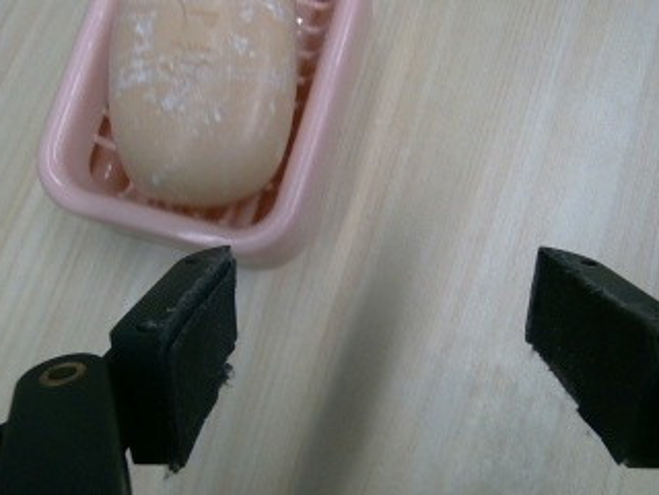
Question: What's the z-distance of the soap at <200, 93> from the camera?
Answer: Looking through the camera, the soap at <200, 93> is about 0.127 meters away.

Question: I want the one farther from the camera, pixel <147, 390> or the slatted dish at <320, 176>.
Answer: Checking pixel <147, 390> against the slatted dish at <320, 176>, the farther from the camera turns out to be the slatted dish at <320, 176>.

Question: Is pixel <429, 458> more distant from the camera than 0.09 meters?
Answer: yes

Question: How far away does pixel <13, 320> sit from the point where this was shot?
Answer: Pixel <13, 320> lies at roughly 0.167 meters from the camera.

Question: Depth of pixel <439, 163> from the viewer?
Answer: Pixel <439, 163> sits 0.167 meters from the camera.

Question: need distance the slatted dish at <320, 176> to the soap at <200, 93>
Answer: The soap at <200, 93> lies at a distance from the slatted dish at <320, 176> of about 0.042 meters.

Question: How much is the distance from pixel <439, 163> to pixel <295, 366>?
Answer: Pixel <439, 163> and pixel <295, 366> are 0.092 meters apart.

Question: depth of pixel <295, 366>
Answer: The distance between the camera and pixel <295, 366> comes out to 0.161 meters.

